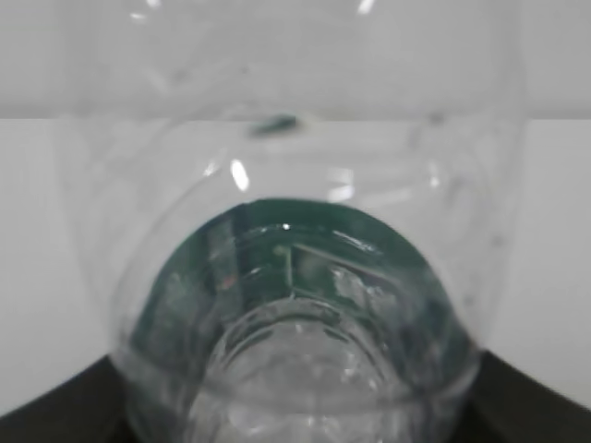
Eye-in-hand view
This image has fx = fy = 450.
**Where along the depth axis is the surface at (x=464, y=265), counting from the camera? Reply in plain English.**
The surface at (x=464, y=265) lies at roughly 19.8cm from the camera.

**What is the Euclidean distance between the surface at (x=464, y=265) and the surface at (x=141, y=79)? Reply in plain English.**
The distance separating the surface at (x=464, y=265) and the surface at (x=141, y=79) is roughly 28.7cm.

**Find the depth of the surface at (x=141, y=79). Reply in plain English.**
Looking through the camera, the surface at (x=141, y=79) is about 36.4cm away.

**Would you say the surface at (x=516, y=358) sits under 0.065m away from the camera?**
Nope

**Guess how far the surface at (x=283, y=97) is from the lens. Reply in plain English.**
The distance between the lens and the surface at (x=283, y=97) is 36.3cm.

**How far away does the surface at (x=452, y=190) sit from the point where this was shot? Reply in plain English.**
The surface at (x=452, y=190) appears at a camera distance of 24.5cm.

